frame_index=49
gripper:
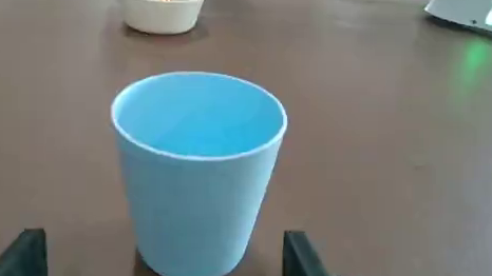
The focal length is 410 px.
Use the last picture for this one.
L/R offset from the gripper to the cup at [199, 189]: Right: 1.3 cm.
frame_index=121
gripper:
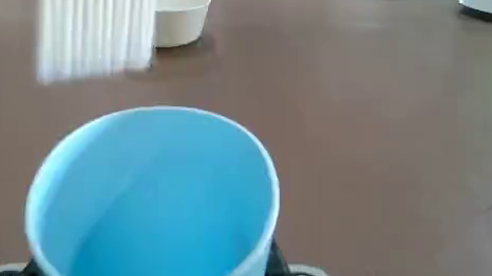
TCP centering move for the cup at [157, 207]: Left: 0.4 cm, then up: 1.1 cm.
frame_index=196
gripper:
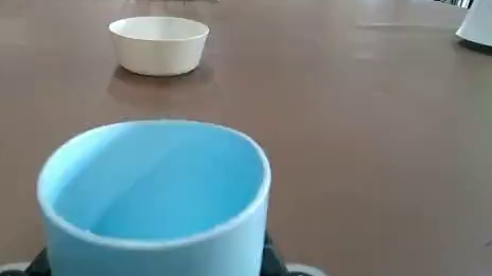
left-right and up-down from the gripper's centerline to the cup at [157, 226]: Left: 0.5 cm, then up: 0.1 cm.
